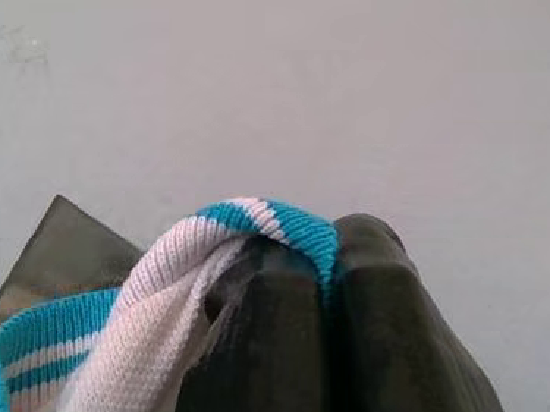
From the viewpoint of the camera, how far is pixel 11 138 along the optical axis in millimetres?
589

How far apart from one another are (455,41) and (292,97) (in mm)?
138

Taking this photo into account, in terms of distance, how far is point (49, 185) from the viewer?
1.891 ft

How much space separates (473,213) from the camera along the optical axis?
1.533ft

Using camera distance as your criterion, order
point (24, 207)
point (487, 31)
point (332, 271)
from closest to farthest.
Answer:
point (332, 271) < point (487, 31) < point (24, 207)

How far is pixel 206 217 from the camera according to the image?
8.9 centimetres

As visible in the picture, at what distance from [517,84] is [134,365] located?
17.63 inches

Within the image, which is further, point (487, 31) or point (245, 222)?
point (487, 31)

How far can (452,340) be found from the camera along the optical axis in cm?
6.8

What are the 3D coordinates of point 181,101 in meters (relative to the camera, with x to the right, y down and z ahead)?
(-0.085, -0.095, 0.541)

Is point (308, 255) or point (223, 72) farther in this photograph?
point (223, 72)

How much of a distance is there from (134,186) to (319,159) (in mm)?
176

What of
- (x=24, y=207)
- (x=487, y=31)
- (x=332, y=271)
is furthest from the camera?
(x=24, y=207)

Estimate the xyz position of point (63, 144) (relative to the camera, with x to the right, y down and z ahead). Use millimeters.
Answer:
(-204, -60, 574)

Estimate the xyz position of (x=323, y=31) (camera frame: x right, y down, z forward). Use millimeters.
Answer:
(41, -148, 506)

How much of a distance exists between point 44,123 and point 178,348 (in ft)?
1.800

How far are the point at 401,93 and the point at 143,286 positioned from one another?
1.408ft

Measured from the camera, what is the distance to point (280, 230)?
0.085 meters

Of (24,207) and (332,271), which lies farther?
(24,207)

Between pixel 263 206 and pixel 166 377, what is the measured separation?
0.092 ft

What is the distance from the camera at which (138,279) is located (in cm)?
8.9

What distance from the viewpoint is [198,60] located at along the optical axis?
538 millimetres

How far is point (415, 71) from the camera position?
0.483 metres
